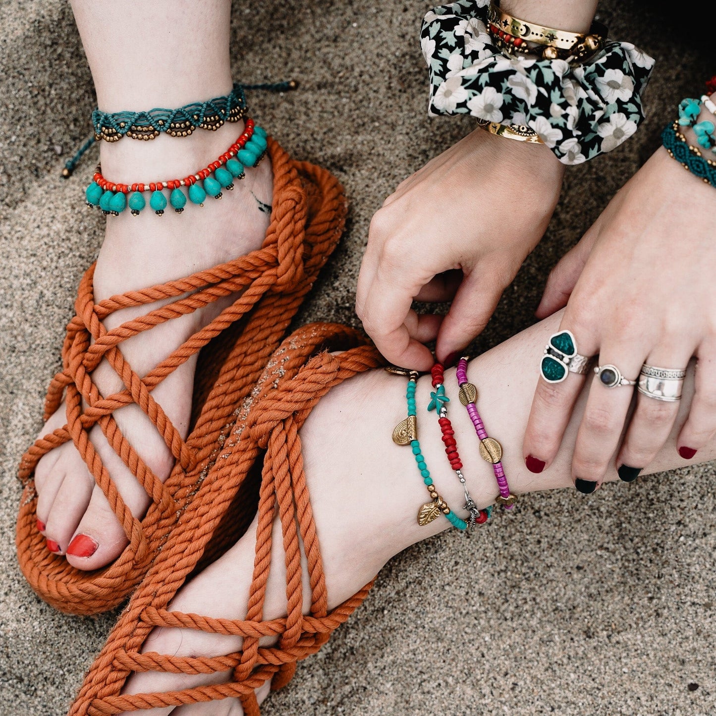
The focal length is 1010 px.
depth from camera for the purple beaded bracelet seen at (485, 442)
Tell me briefly.
Answer:
It's roughly 44.9 centimeters from the lens.
Any idea how wide the orange rope sandal seen at (212, 380) is? Tell me briefly.
Answer:
roughly 9.3 centimeters
Which is the longer object end to end, the purple beaded bracelet seen at (485, 442) or the orange rope sandal seen at (212, 380)? Tell me briefly.
Answer:
It'd be the orange rope sandal.
